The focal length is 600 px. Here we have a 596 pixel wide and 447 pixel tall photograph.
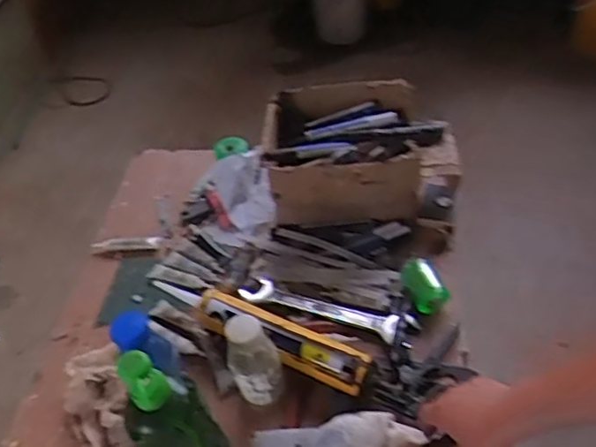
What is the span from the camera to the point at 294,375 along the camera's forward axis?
30.59 inches

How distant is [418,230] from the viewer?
970mm

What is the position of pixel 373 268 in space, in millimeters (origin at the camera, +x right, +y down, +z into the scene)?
(115, 68, 902)

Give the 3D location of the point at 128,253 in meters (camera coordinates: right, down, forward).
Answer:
(-0.278, 0.050, 0.996)

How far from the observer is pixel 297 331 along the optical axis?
79.0 centimetres

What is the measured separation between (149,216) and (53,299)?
107.4 cm

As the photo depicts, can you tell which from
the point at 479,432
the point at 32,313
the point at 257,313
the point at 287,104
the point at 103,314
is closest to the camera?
the point at 479,432

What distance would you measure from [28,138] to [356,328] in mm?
1971

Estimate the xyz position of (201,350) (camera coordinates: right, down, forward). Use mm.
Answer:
(-133, 176, 838)

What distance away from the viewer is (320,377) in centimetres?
76.9

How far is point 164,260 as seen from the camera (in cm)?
96.5

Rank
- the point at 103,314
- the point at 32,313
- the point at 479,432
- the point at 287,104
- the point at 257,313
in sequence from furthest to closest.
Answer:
the point at 32,313, the point at 287,104, the point at 103,314, the point at 257,313, the point at 479,432

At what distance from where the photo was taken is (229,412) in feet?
2.560

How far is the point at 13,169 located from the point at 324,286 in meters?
1.843

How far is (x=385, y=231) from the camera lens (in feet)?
3.175

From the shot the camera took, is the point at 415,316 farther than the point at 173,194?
No

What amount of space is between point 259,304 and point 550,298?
1438mm

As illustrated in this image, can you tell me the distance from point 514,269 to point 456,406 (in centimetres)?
144.9

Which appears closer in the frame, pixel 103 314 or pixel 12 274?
pixel 103 314

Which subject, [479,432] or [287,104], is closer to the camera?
[479,432]

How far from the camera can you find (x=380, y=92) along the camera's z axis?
3.429ft

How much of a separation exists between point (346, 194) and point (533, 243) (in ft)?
4.354

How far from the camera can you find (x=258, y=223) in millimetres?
1013
